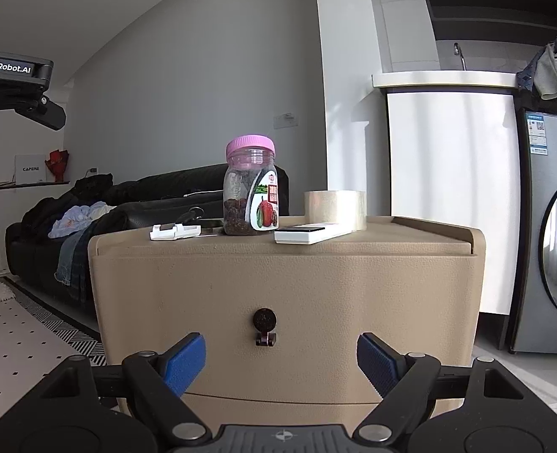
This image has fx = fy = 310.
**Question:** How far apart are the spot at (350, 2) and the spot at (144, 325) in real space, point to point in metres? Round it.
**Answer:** 1.4

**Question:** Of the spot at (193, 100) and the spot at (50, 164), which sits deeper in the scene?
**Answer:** spot at (50, 164)

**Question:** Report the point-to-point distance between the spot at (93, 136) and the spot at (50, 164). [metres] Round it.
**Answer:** 1.1

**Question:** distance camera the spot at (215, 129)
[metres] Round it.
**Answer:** 2.1

